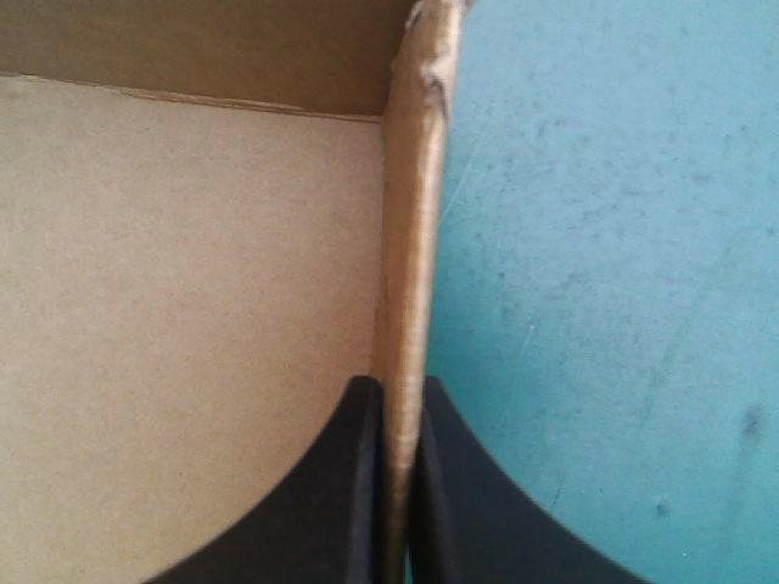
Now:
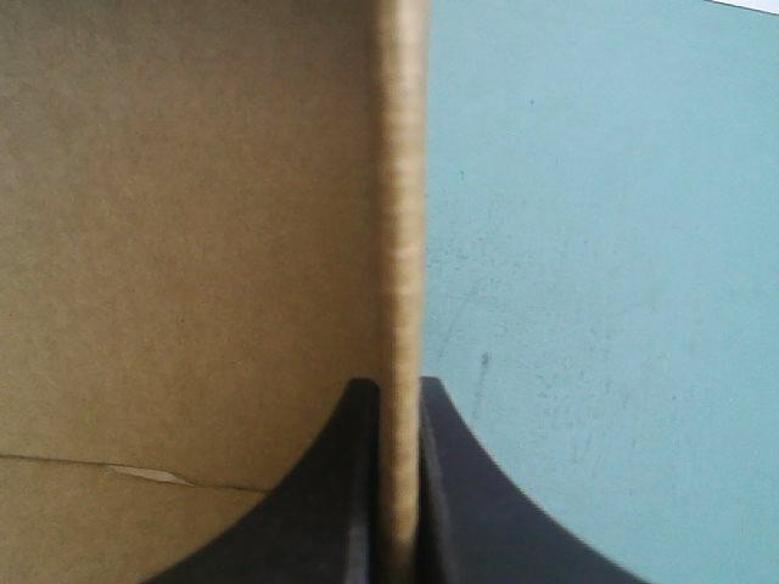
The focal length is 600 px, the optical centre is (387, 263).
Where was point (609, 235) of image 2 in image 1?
out of view
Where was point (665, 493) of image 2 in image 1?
out of view
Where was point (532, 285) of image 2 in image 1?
out of view
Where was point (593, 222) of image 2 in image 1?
out of view
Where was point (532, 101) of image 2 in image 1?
out of view
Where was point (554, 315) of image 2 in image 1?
out of view
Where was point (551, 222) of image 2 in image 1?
out of view
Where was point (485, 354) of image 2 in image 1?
[769, 401]
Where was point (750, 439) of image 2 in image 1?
out of view
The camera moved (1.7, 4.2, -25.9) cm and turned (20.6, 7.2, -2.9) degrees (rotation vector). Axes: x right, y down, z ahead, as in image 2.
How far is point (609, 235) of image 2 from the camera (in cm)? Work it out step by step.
In image 1: out of view, so can't triangulate
Depth by eye ≈ 45.0 cm
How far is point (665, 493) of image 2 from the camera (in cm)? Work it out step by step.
In image 1: out of view, so can't triangulate
Depth by eye ≈ 39.6 cm
